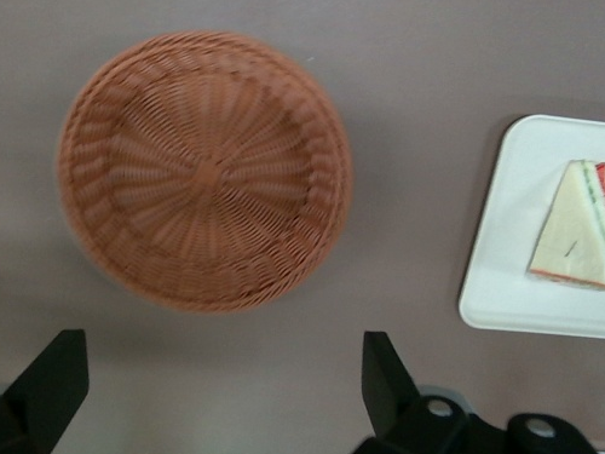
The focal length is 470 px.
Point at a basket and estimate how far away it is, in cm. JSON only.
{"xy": [205, 160], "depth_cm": 50.8}
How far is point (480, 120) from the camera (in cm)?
51.2
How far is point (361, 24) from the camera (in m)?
0.48
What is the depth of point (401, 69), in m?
0.49
